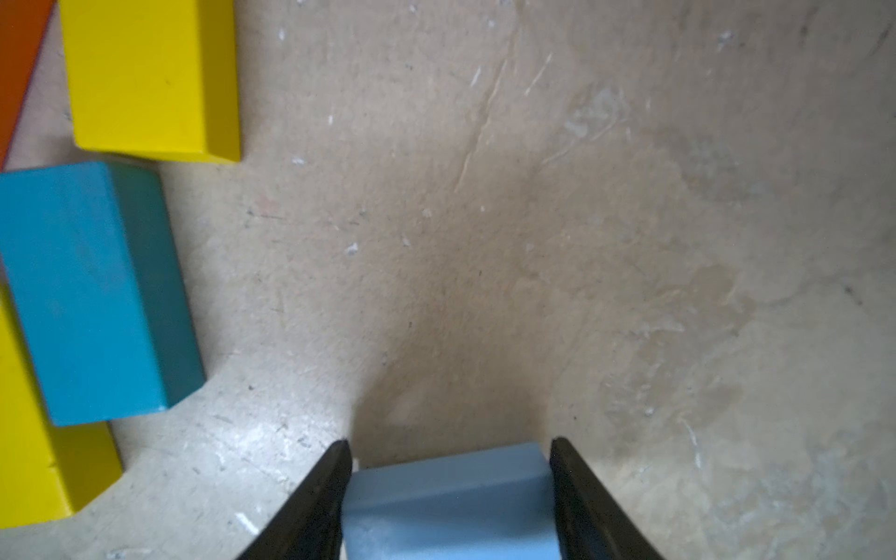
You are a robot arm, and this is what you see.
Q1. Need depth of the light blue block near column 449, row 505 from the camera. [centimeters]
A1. approximately 8.4 cm

